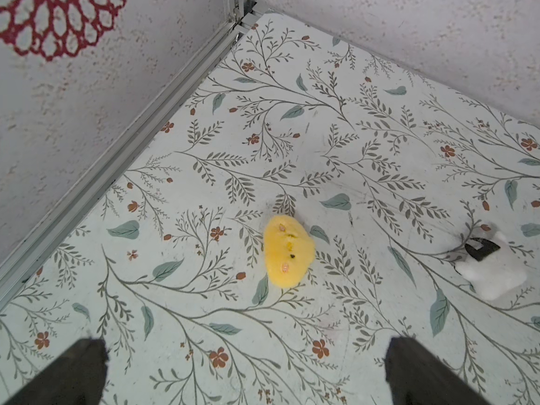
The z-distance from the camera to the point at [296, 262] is 0.289 m.
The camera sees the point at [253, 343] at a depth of 0.286 m.
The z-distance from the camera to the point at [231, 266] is 0.309 m.
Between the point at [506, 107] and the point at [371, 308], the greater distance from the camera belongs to the point at [506, 107].
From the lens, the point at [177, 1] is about 0.391 m away.
